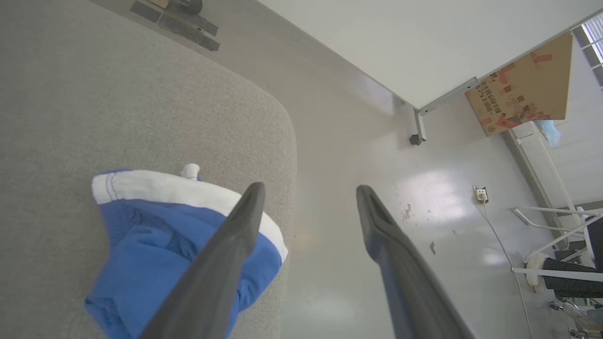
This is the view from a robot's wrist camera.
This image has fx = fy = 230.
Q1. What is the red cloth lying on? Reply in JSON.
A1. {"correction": "the cloth is blue and white, not red", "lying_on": "a grey surface"}

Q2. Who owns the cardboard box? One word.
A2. Unknown

Q3. So how far away from us is the glossy pale floor seen at <377, 155> in this picture, in cm?
A3. Seen from the camera, the glossy pale floor seen at <377, 155> lies at a depth of 111.0 cm.

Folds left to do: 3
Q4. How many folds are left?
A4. 3 folds

Q5. Seen from the camera, which is farther off, the spot seen at <414, 42> or point <157, 269>?
A5. Between point <157, 269> and the spot seen at <414, 42>, the one that lies farther from the camera is the spot seen at <414, 42>.

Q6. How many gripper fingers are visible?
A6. Two gripper fingers are visible.

